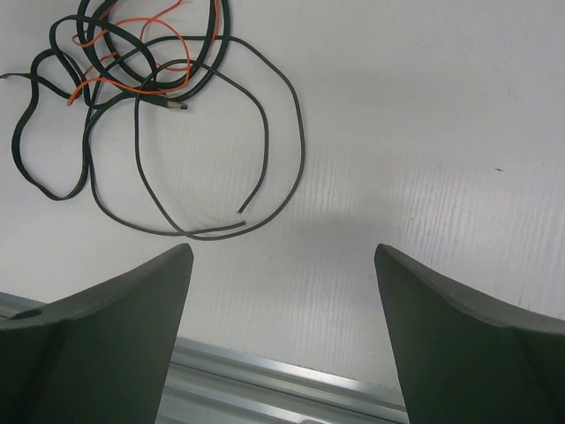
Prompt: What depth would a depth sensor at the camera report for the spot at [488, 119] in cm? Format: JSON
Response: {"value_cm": 25}

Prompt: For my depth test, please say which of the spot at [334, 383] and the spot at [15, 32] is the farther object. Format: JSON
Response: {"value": "spot at [15, 32]"}

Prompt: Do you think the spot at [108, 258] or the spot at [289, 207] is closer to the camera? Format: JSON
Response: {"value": "spot at [289, 207]"}

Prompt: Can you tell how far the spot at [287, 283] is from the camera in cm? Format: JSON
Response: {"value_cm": 29}

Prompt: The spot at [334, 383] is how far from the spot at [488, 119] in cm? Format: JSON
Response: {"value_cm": 24}

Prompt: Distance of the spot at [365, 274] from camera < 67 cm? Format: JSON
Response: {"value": true}

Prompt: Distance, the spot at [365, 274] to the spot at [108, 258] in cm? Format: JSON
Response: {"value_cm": 24}

